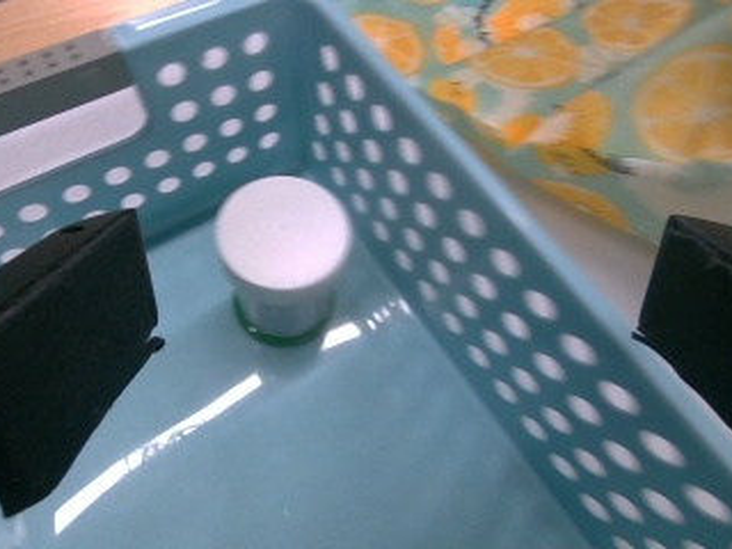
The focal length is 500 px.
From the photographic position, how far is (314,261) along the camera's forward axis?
149 millimetres

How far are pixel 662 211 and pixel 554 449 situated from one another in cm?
9.3

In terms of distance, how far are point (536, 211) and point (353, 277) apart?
3.63 inches

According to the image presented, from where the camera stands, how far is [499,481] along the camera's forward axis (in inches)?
7.00

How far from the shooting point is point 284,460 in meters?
0.174

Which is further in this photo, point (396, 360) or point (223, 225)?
point (396, 360)

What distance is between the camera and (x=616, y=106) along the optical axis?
18.2 cm

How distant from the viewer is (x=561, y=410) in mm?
149

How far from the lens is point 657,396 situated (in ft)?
0.380

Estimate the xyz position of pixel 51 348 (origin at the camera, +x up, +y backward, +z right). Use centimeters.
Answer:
(-1.0, -6.3, -4.1)

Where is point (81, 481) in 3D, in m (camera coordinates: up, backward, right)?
(-0.071, -0.168, -0.097)

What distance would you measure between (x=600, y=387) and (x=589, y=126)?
10.3 cm

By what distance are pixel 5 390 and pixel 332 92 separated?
0.144 metres

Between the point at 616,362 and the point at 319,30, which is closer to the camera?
the point at 616,362

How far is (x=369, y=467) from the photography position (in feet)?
0.577

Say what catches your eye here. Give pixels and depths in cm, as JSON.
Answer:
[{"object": "jar", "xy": [284, 252], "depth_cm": 14.9}, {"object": "basket", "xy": [474, 309], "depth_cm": 16.4}]

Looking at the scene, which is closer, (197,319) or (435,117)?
(435,117)

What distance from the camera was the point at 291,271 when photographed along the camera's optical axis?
0.147 m
